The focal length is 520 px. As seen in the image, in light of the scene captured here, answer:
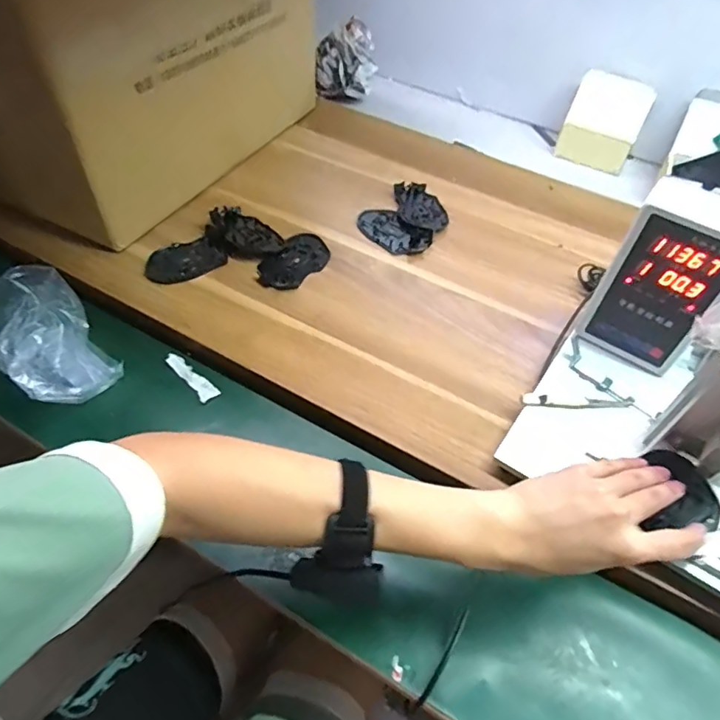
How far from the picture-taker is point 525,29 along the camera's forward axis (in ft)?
3.385

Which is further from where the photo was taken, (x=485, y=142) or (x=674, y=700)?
(x=485, y=142)

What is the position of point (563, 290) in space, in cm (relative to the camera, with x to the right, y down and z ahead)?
(27.7, -9.4, 70.8)

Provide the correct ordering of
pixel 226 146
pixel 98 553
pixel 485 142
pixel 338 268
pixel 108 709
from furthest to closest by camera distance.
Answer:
pixel 485 142 > pixel 226 146 > pixel 338 268 > pixel 108 709 > pixel 98 553

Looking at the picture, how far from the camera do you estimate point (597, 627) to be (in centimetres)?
45.4

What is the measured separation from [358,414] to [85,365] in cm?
30.7

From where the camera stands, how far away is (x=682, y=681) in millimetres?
425

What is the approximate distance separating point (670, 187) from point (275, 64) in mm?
593

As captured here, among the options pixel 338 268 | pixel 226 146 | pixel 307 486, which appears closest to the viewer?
pixel 307 486

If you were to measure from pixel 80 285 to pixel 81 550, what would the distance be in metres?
0.454

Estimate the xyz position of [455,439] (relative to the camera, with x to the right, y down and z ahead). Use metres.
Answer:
(0.100, 0.083, 0.541)

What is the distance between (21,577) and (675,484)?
1.500 ft

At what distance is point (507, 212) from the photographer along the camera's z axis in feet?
2.656

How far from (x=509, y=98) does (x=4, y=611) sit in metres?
1.220

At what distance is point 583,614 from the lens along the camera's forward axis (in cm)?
46.4

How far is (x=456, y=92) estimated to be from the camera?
43.92 inches

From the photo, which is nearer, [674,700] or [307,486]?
[307,486]

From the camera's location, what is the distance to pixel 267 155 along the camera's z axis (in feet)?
2.810

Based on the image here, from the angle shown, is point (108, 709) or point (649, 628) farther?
point (108, 709)

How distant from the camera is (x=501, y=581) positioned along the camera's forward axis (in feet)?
1.621

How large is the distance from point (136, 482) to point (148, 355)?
0.322 meters

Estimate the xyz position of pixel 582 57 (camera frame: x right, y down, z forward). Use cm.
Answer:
(44.0, -59.7, 104.2)

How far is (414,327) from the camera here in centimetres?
64.7
